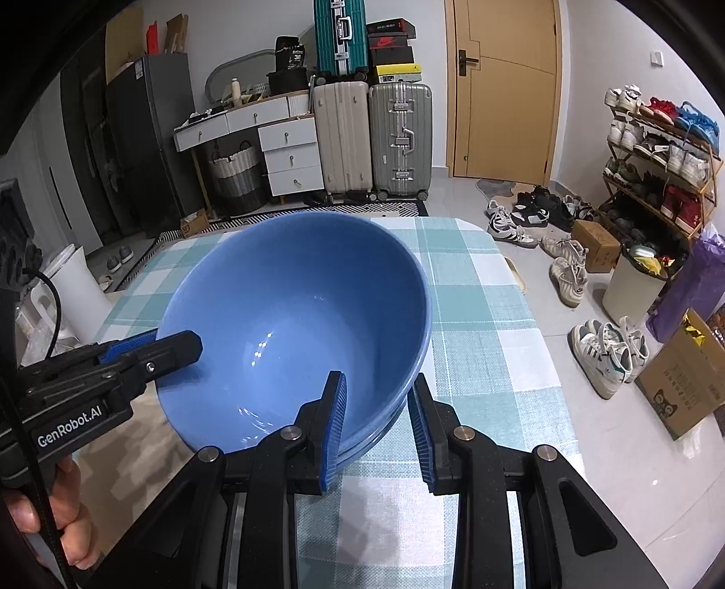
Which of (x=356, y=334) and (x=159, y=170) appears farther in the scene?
(x=159, y=170)

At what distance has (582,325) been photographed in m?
0.870

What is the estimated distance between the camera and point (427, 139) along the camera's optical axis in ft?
4.952

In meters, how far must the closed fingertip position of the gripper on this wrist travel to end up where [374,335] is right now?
0.073

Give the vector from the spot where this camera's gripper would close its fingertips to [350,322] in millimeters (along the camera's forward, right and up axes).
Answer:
(87, -21, 28)

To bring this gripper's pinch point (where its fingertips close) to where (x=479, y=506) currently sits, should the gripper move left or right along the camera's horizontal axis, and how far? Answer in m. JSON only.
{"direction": "right", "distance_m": 0.023}

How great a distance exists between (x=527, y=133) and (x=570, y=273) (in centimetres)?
173.7

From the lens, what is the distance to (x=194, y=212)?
71.61 inches

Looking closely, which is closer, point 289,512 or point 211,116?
point 289,512

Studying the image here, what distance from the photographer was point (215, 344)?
194mm

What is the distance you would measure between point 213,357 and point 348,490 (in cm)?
15.5

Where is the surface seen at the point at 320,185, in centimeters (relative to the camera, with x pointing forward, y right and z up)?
(174.8, -38.7, 87.4)

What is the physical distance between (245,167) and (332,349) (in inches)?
78.24

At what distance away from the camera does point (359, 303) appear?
21.1 centimetres

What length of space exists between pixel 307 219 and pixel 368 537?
26.5cm

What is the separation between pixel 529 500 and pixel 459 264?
38.5cm

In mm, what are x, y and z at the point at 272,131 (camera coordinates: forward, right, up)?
(1430, -676, 1169)

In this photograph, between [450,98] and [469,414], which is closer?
[469,414]

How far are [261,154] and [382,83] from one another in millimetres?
1009

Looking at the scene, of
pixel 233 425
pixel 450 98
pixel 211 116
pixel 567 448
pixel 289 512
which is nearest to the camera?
pixel 289 512

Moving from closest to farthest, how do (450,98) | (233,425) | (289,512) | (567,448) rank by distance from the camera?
(289,512) < (233,425) < (567,448) < (450,98)

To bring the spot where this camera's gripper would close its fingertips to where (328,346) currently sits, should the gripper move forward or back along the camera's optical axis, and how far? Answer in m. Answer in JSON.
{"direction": "forward", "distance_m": 0.088}

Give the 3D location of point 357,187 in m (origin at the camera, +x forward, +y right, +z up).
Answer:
(1.761, -0.127, 0.845)

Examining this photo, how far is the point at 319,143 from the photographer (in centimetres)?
152.5

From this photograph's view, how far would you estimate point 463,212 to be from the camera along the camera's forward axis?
1.659 m

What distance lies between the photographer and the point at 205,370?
0.573ft

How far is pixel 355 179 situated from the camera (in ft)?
5.632
